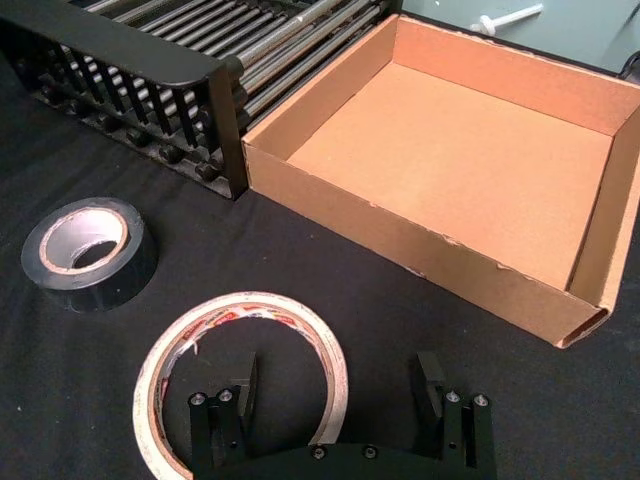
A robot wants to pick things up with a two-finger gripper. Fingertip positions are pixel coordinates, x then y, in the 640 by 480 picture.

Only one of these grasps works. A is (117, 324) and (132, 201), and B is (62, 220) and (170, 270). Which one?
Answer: B

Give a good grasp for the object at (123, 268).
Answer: [[16, 264], [175, 269]]

